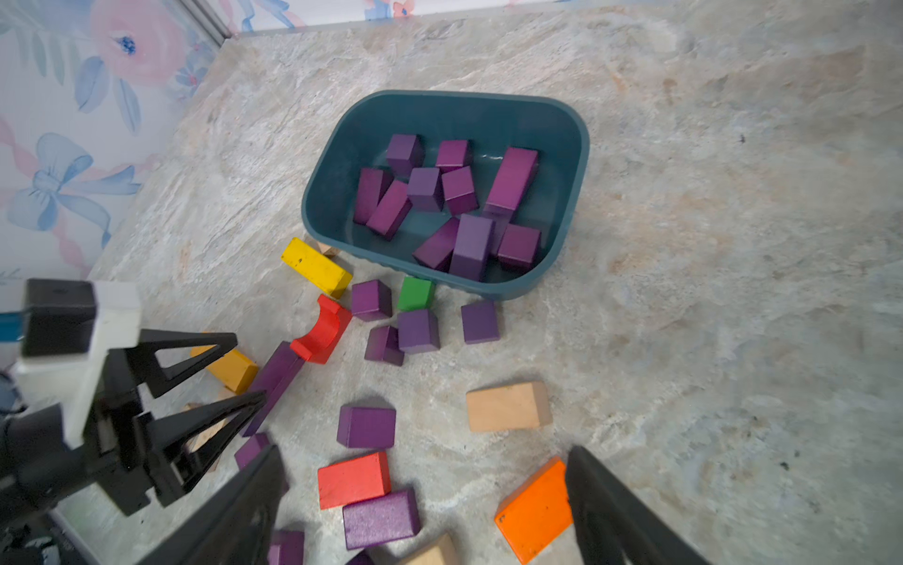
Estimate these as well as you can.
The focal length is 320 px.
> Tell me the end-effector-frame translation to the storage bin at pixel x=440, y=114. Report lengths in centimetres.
Right 1 centimeter, then up 9 centimeters, then forward 29 centimeters.
